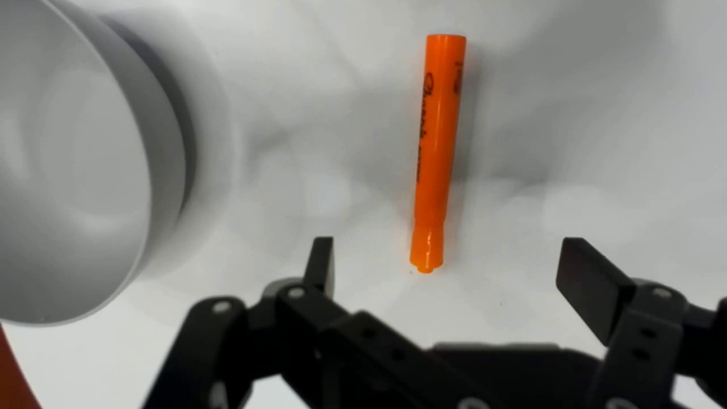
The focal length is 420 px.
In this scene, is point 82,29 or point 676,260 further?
point 676,260

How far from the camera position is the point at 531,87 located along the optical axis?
203 mm

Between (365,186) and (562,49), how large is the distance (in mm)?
118

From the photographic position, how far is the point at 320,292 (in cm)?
11.6

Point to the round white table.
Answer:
(363, 303)

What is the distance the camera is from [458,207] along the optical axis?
22.8cm

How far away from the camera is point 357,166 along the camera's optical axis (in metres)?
0.233

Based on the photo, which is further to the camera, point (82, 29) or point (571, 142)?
point (571, 142)

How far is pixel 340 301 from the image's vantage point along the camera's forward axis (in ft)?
0.859

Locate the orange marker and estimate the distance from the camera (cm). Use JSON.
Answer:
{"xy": [439, 130], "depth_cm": 19.8}

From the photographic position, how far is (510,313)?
24.1cm

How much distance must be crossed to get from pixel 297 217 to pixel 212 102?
8.2 cm

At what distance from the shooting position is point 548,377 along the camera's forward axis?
8.7 cm

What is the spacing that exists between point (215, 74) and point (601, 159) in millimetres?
209

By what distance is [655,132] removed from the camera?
19.8cm

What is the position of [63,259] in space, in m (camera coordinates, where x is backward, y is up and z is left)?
(-0.262, -0.034, 0.190)

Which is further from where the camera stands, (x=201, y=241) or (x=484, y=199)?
(x=201, y=241)

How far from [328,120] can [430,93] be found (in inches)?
2.39

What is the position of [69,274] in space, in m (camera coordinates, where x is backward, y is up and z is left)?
(-0.256, -0.042, 0.182)
